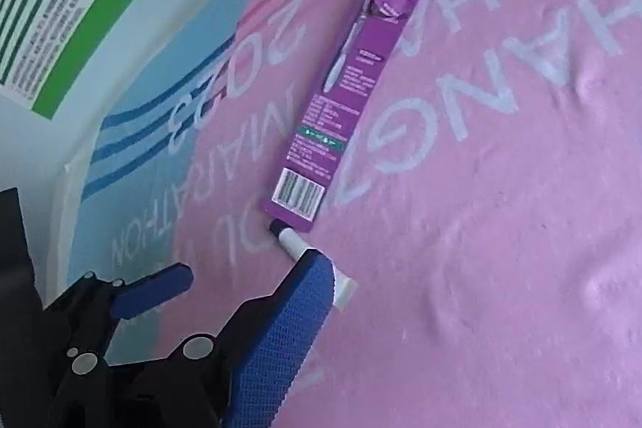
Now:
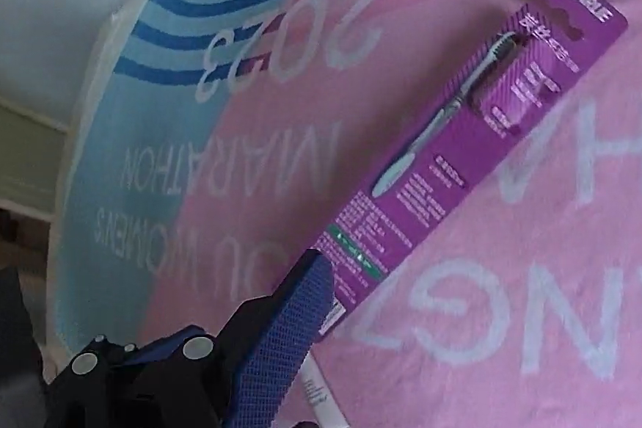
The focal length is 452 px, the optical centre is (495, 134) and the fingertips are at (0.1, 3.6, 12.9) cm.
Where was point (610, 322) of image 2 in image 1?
[499, 78]
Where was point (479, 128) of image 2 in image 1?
[380, 23]
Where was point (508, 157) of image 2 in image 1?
[402, 33]
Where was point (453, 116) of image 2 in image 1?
[363, 23]
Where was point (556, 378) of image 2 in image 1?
[482, 130]
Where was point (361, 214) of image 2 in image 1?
[319, 108]
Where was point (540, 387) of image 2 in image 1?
[474, 143]
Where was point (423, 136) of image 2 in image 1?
[348, 42]
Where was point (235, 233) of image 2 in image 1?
[226, 211]
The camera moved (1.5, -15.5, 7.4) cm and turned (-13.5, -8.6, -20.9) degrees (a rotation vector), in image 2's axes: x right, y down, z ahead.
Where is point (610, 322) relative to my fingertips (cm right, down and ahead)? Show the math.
Same point in image 1: (499, 78)
Lens distortion: large, but it has little effect on this depth
Corrected for the turn = (499, 78) rotated by (13.5, 8.6, 20.9) degrees = (610, -17)
Disparity in y = -17 - 322 = -339 px
Pixels from centre = -17 - 134 = -151 px
Depth = (focal length · move down - pixels from centre · move ahead) / disparity = (452 · (-15.5) - (-151) · 7.4) / (-339) = (-7006 - (-1117.4)) / (-339) = -5888.6 / (-339) = 17.4 cm
Right of the camera ≈ 4.9 cm
Down from the camera ≈ 7.9 cm
Offset = (right, down, depth) - fingertips = (4.9, 7.9, 17.4) - (0.1, 3.6, 12.9) = (4.8, 4.3, 4.5) cm
Between the fingers? no
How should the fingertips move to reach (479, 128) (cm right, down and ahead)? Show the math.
Same point in image 1: (380, 23)
Lens distortion: small
Corrected for the turn = (380, 23) rotated by (13.5, 8.6, 20.9) degrees = (512, -119)
Disparity in y = -119 - 128 = -247 px
Pixels from centre = -119 - 134 = -253 px
Depth = (focal length · move down - pixels from centre · move ahead) / disparity = (452 · (-15.5) - (-253) · 7.4) / (-247) = (-7006 - (-1872.2)) / (-247) = -5133.8 / (-247) = 20.8 cm
Right of the camera = (x - centre x) · depth / focal length = (479 - 495) · 20.8 / 452 = -0.7 cm
Down from the camera = (y - centre y) · depth / focal length = (128 - 134) · 20.8 / 452 = -0.3 cm
Offset = (right, down, depth) - fingertips = (-0.7, -0.3, 20.8) - (0.1, 3.6, 12.9) = (-0.8, -3.9, 7.9) cm
Between the fingers? no
